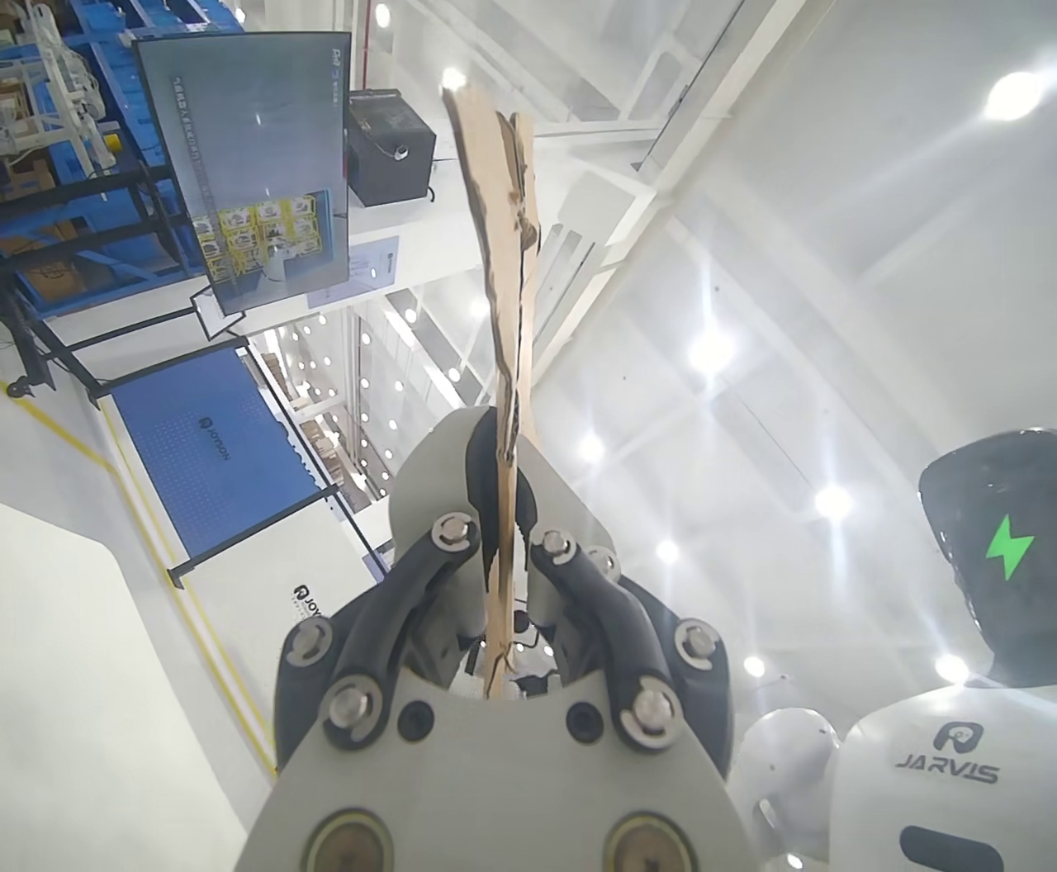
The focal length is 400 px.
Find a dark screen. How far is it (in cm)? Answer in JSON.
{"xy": [249, 164], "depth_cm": 169.7}
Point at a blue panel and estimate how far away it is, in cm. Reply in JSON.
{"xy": [214, 447], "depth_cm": 281.4}
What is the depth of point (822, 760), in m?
0.388
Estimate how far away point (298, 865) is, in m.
0.043
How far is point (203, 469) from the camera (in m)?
2.742
